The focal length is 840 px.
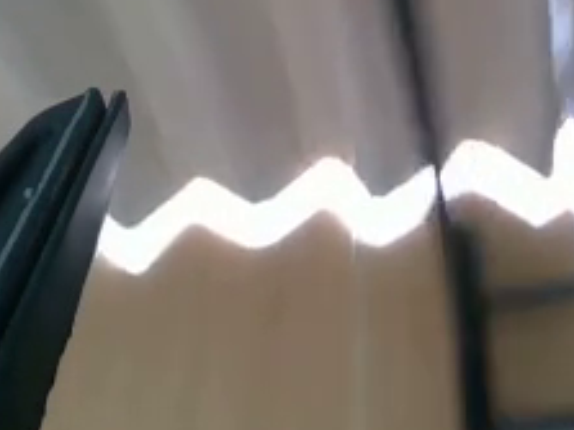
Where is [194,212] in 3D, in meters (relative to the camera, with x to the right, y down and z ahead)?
(-0.134, -0.007, 1.259)

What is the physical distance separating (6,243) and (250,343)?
978 mm

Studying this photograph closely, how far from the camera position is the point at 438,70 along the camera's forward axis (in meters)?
0.982

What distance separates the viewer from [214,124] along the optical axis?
1121 mm

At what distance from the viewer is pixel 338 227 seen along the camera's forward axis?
119.2 cm

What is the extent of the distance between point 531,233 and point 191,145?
472 millimetres

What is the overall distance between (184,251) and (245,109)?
264 mm

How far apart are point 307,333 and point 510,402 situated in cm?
28.1

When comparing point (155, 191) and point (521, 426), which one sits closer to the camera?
point (521, 426)

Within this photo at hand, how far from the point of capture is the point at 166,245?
1.265 m

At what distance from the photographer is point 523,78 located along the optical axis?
3.211 ft

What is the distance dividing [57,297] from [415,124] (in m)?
0.922

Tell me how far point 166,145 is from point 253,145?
122 mm

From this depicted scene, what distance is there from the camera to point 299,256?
1187 millimetres

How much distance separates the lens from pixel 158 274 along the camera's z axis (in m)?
1.241

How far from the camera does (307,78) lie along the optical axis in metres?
1.036

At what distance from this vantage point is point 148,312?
120.4 centimetres

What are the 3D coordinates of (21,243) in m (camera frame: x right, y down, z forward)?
(-0.048, 0.005, 0.157)

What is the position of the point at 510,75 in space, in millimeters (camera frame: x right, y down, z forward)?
(269, -168, 977)
